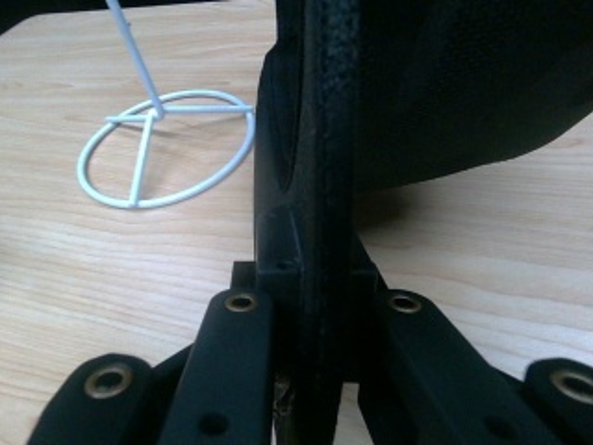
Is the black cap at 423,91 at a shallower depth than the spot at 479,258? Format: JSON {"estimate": true}
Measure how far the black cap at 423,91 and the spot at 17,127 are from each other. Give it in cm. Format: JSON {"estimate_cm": 39.2}
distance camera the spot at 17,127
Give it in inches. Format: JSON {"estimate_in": 13.8}
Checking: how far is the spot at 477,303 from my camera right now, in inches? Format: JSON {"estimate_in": 7.4}
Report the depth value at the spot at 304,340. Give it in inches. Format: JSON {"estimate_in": 2.8}
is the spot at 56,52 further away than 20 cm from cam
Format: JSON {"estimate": true}
